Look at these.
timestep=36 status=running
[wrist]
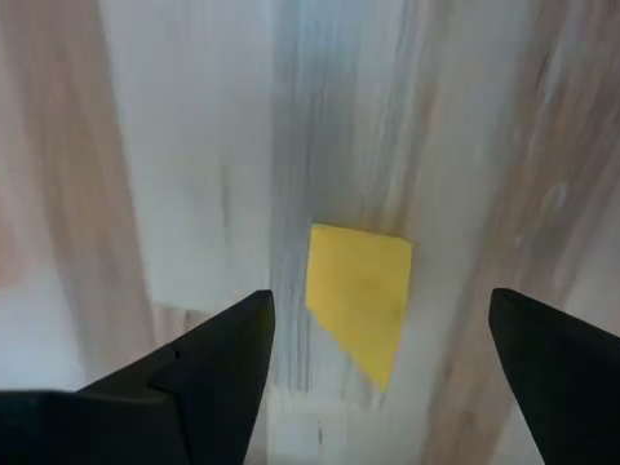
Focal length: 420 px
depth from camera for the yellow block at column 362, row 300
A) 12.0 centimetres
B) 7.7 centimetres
A
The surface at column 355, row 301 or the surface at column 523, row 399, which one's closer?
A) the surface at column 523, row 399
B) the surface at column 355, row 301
A
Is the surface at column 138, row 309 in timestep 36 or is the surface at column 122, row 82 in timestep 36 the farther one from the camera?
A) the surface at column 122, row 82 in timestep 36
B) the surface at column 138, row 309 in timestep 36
B
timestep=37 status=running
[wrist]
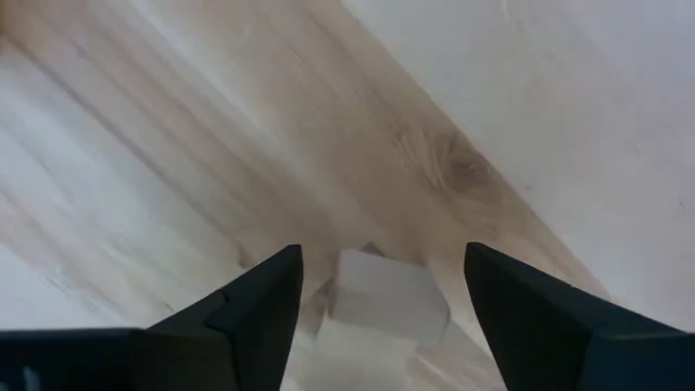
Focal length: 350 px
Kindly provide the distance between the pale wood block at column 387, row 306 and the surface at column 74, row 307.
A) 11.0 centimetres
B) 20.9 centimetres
A
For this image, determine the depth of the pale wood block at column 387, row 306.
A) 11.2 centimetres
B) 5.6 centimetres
A
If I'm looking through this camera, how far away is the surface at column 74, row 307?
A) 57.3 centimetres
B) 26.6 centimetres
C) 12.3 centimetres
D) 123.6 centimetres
C
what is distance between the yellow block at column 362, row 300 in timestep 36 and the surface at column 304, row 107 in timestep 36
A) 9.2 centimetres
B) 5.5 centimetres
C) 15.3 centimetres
B
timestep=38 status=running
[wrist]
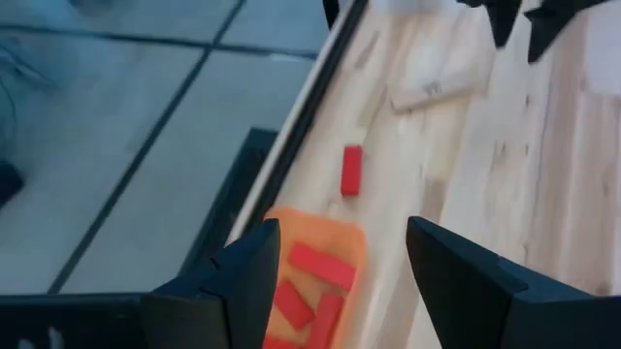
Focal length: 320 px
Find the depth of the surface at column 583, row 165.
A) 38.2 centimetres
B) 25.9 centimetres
A
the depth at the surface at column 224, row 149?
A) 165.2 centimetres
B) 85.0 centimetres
A
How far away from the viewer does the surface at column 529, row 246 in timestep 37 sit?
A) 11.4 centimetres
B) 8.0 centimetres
A
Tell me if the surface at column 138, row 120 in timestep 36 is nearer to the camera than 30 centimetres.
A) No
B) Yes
B
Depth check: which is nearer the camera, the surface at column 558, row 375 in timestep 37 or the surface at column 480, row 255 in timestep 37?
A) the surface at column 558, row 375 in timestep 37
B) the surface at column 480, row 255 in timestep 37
A
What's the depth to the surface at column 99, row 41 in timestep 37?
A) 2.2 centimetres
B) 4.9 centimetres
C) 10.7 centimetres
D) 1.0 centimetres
C
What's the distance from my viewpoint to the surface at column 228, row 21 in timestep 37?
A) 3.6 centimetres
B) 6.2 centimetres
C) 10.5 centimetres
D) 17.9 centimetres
C
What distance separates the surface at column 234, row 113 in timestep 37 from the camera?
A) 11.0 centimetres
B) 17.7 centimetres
A
